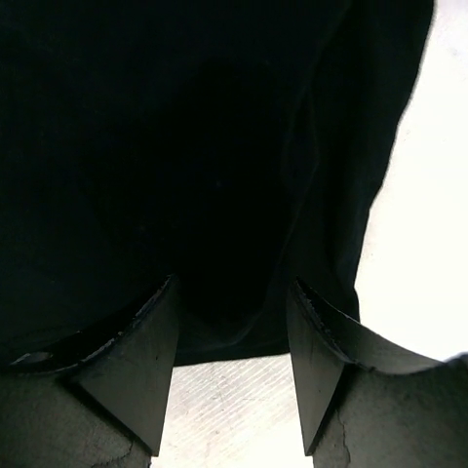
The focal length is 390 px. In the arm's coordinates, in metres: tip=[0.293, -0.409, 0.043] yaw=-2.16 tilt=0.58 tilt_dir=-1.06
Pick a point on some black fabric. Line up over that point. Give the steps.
Black fabric: pixel (129, 143)
Where the gripper would land: (222, 259)
Offset right in the image ≈ -0.034 m
Offset up in the image ≈ 0.052 m
Image right, in the arm's axes = (cos(yaw), sin(yaw)) = (cos(-2.16), sin(-2.16)) = (-0.556, -0.831)
Image up, in the arm's axes = (-sin(yaw), cos(yaw)) = (0.831, -0.556)
Move = offset right * image right + offset up * image up = -0.034 * (-0.556, -0.831) + 0.052 * (0.831, -0.556) = (0.062, -0.001) m
Target = tip + move = (0.293, -0.409) + (0.062, -0.001) = (0.355, -0.410) m
Distance to move = sqrt(0.062^2 + (-0.001)^2) = 0.062 m
Lined up before the move (within 0.02 m)? 0.062 >= 0.02, so no
